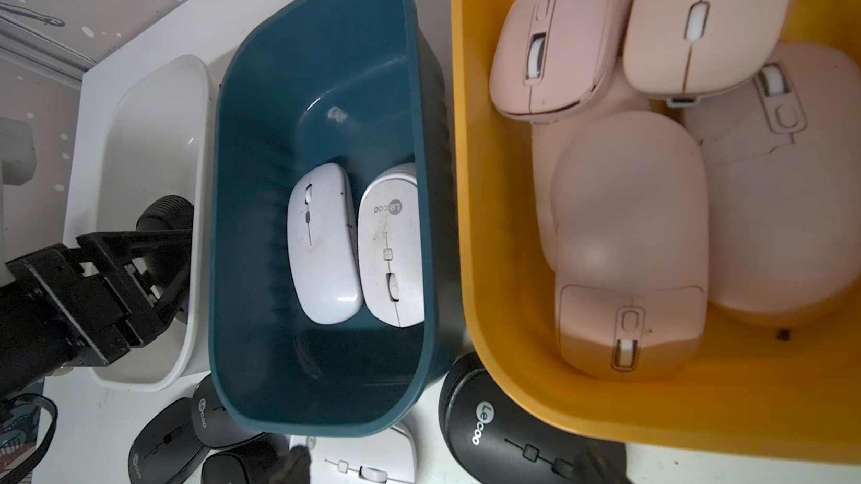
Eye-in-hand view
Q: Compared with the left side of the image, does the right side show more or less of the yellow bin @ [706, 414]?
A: more
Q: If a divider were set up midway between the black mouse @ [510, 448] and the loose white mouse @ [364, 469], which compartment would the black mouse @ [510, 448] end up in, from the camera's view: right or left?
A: right
